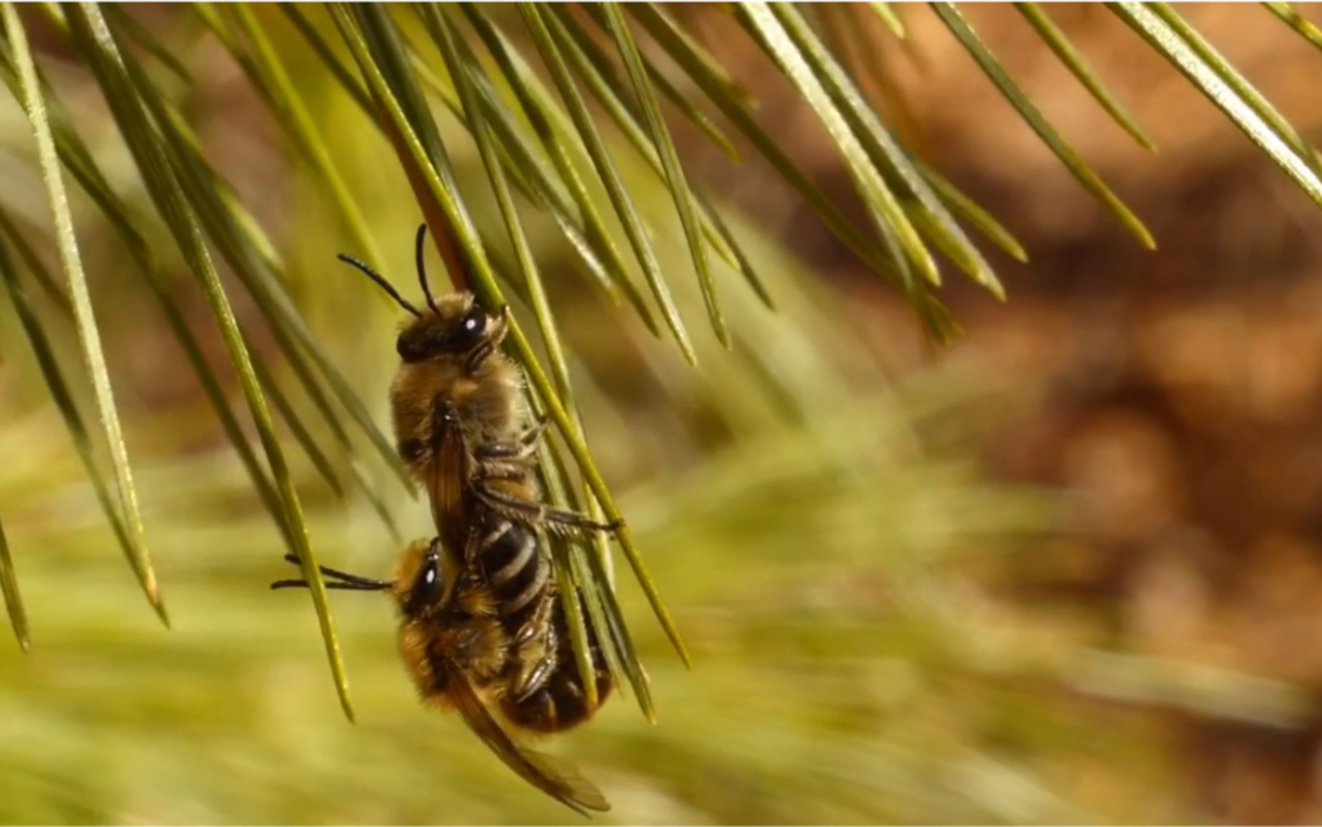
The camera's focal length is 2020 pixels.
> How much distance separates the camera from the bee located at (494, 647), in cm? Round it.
6cm
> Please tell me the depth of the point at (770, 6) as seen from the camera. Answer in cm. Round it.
5cm
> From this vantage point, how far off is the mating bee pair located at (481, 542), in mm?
57mm
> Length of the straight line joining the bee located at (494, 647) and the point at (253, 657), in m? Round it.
0.02m
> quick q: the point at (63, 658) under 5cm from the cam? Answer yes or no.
no
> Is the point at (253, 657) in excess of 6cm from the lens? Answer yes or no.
yes
